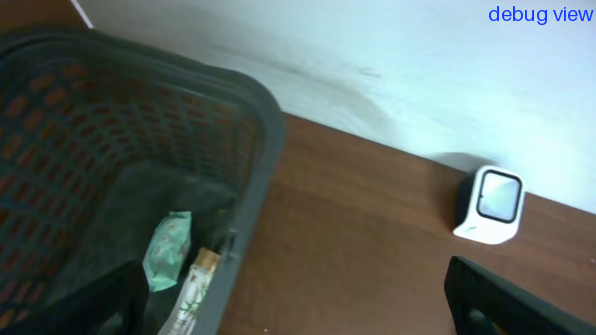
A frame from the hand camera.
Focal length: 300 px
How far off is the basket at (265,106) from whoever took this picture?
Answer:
~29.6 centimetres
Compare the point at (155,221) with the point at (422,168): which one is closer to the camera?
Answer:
The point at (155,221)
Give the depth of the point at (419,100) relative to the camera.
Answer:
~49.7 centimetres
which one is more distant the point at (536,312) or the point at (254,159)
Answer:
The point at (254,159)
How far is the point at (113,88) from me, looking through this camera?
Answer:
~36.0 centimetres
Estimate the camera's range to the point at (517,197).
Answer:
~52.3 centimetres
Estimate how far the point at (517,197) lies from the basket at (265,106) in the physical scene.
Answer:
~48.4 centimetres
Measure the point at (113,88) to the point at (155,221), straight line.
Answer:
~21.8 centimetres
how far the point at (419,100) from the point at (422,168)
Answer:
~17.4 centimetres
